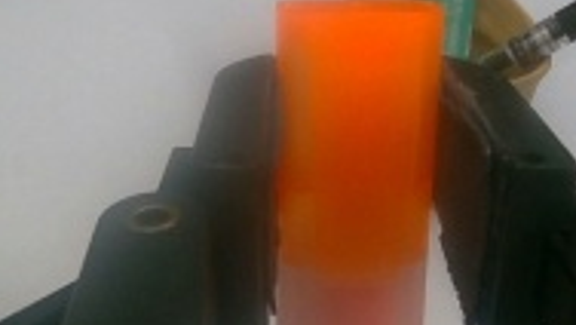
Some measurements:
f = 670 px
Between the point at [559, 256] and the point at [133, 160], the one lying at greater depth is the point at [133, 160].
Along the camera's viewing axis, the point at [314, 262] is 0.091 metres out.
The camera is separated from the point at [258, 243] by 0.076 metres.
The distance from the camera to the point at [240, 179] is 0.073 metres.
In the depth comparison of the point at [292, 151] and the point at [47, 206], the closer one is the point at [292, 151].
The distance separating the point at [240, 179] and the point at [314, 262] is roughly 0.023 metres.
